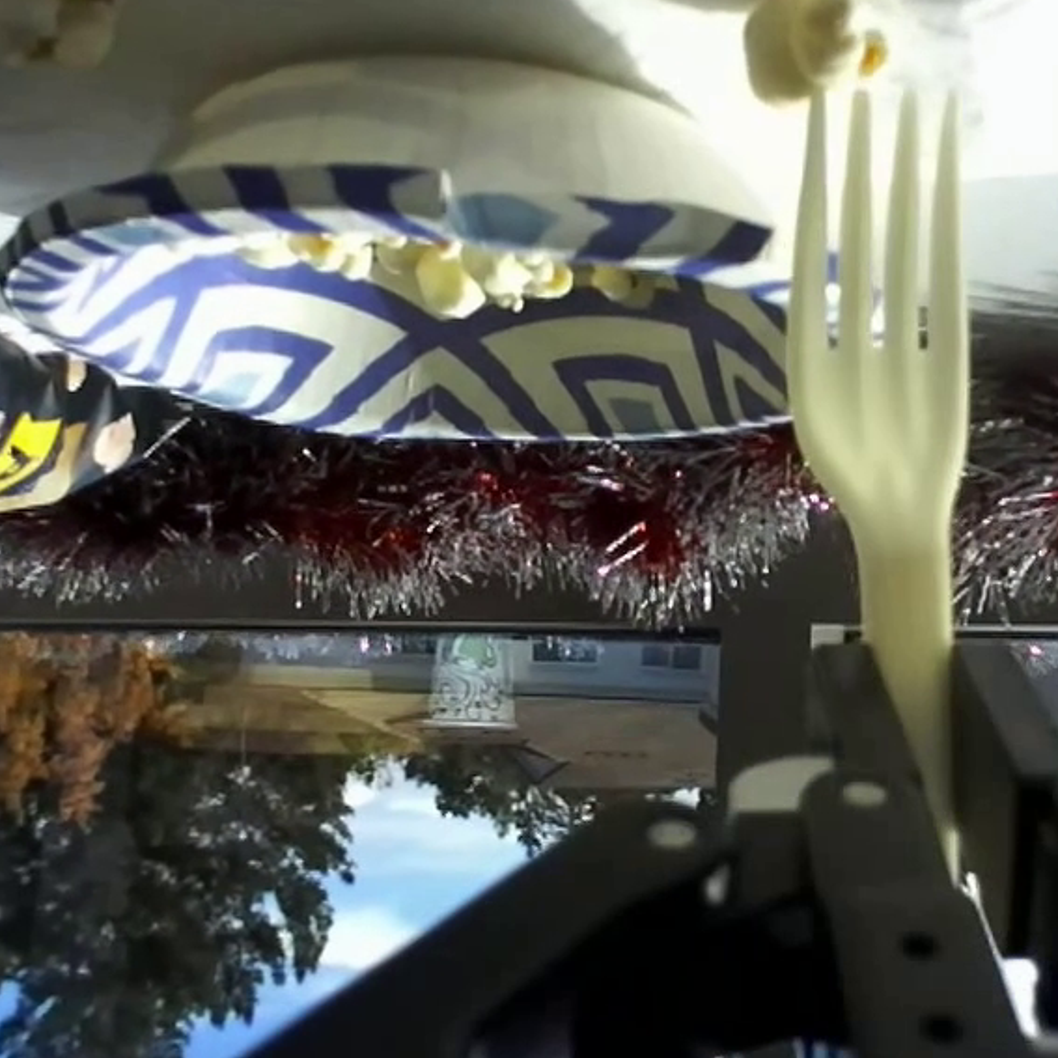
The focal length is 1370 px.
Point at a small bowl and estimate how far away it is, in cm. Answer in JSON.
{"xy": [385, 375], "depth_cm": 27.8}
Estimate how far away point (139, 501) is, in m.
0.542
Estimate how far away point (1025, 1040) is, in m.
0.088
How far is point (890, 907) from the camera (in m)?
0.101
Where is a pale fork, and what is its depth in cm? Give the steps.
Position in the image: (889, 418)
Endpoints: (812, 473), (961, 473)
Size in the image = 961 − 812 = 149 px
Physical size ≈ 1.8 cm
Depth = focal length × physical size / size in the image = 1370 × 1.8 / 149 = 16.6 cm
